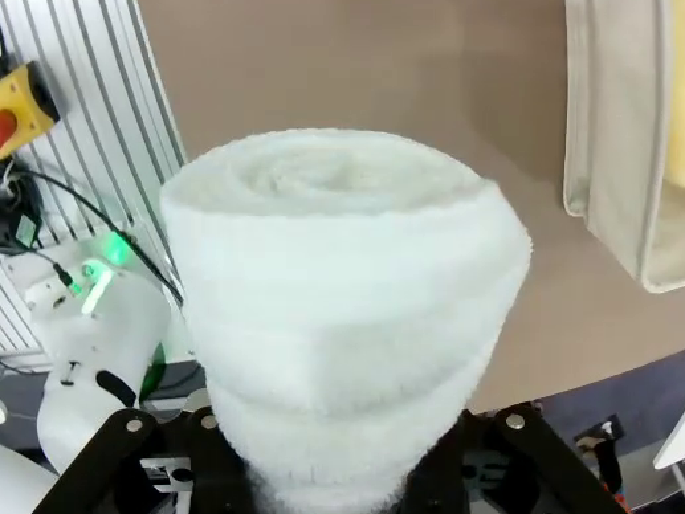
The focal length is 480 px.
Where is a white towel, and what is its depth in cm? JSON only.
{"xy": [353, 266], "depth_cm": 6.8}
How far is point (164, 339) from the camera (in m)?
0.615
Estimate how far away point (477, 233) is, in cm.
7.4
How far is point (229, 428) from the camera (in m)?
0.093
